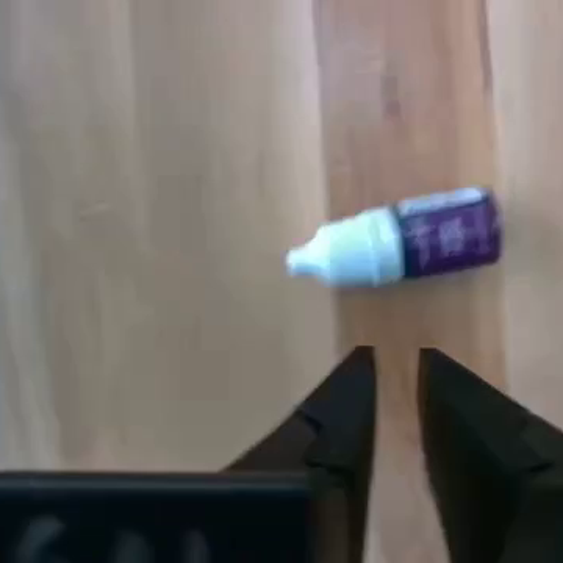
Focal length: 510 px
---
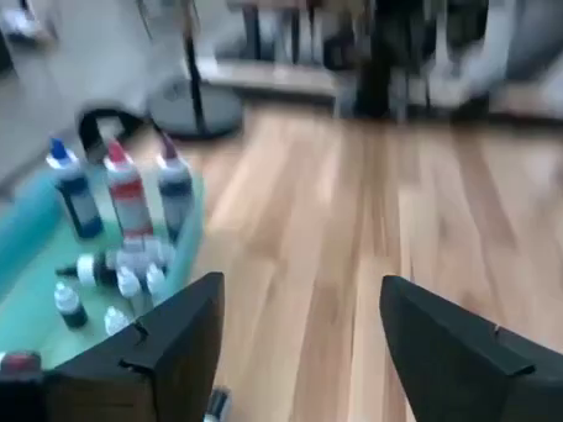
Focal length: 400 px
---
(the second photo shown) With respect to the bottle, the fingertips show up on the right side of the frame.
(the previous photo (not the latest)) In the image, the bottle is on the right.
